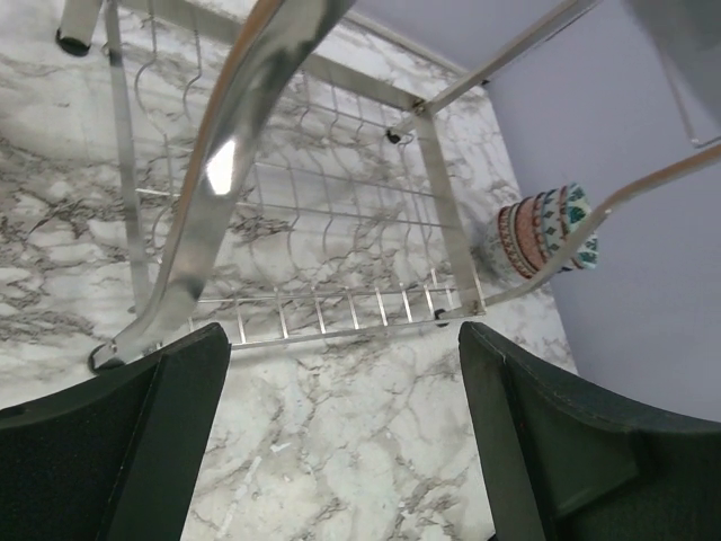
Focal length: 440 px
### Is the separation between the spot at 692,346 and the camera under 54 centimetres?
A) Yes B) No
B

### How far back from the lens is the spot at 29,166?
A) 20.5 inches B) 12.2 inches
B

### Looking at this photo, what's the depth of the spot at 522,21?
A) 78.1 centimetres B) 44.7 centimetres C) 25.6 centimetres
A

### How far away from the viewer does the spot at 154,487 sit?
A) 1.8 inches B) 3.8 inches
B

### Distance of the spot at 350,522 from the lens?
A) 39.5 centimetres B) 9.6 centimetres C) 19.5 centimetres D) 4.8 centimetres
A

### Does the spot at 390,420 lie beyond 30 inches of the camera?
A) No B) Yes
A

